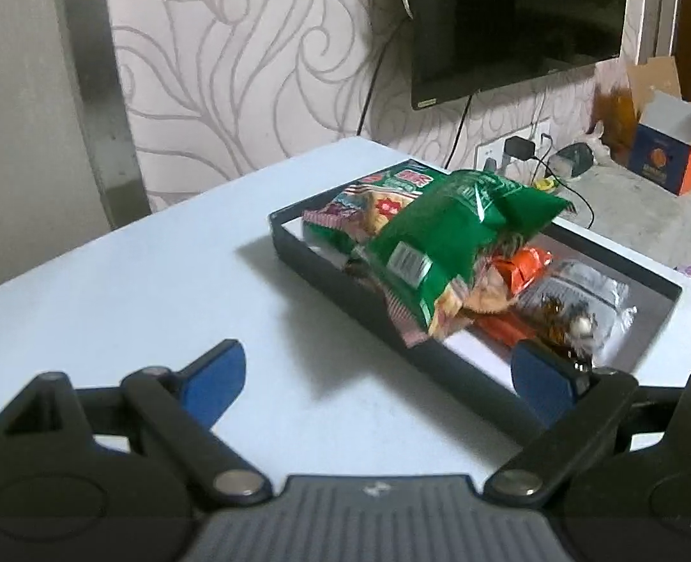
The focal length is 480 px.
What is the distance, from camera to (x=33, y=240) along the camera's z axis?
47.7 cm

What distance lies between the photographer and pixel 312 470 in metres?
0.254

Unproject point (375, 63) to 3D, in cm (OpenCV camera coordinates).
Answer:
(4.6, -36.3, 73.4)

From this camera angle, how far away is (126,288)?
0.391 metres

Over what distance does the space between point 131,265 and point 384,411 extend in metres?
0.279

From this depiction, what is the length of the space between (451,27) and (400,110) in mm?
185

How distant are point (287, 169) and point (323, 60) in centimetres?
23.4

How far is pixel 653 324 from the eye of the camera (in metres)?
0.291

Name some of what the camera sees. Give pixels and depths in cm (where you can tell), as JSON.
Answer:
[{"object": "green snack bag", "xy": [449, 234], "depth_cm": 25.5}, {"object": "shallow dark tray", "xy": [308, 264], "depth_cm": 37.1}, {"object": "silvery clear packet", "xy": [583, 301]}, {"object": "orange packet", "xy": [522, 269], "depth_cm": 33.0}, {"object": "red-patterned packet", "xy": [353, 209], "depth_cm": 39.0}]

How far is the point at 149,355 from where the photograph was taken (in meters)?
0.328

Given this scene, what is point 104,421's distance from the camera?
0.285 feet

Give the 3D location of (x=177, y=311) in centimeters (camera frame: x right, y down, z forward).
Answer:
(-13.6, 2.7, 36.6)

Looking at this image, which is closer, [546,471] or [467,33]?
[546,471]

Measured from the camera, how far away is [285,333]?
0.343 metres

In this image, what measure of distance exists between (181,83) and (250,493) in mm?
606

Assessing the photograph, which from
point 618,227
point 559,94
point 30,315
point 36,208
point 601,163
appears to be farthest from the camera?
point 601,163

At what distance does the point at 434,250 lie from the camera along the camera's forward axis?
25.4 cm

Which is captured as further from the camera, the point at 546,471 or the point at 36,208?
the point at 36,208
